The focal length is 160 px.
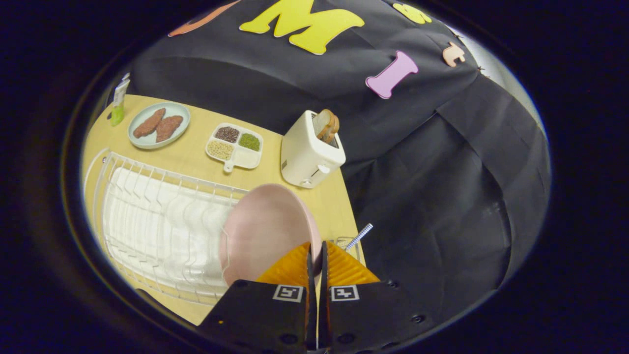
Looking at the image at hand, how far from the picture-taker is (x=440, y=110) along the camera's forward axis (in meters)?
0.614

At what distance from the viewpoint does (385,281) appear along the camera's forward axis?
6.6 cm

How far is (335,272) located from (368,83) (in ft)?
2.278

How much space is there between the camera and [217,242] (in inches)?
9.73

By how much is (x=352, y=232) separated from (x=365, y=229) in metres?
0.246

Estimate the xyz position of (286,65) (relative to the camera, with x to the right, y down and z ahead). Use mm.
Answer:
(-112, -454, 388)

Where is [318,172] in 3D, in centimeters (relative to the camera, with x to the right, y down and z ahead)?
(-0.2, -2.6, 42.9)

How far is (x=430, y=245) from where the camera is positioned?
557 millimetres

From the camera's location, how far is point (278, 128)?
24.96 inches

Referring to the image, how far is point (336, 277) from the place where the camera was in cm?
8.4

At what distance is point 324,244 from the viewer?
0.137 meters

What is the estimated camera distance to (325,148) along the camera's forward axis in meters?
0.402

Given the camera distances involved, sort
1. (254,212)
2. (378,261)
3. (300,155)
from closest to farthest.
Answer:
(254,212)
(300,155)
(378,261)

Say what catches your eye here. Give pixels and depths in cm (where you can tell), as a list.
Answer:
- pale wooden tabletop [191,152]: 31.1 cm
- black cloth wall [417,162]: 71.8 cm
- green-and-white tube [118,103]
- pink plate [263,231]: 22.1 cm
- white wire dish rack [147,216]
- wire basket [344,242]

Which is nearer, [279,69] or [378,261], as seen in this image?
[279,69]

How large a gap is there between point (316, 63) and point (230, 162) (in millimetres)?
474

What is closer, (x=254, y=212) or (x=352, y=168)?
(x=254, y=212)

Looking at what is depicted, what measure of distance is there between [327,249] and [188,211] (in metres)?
0.295
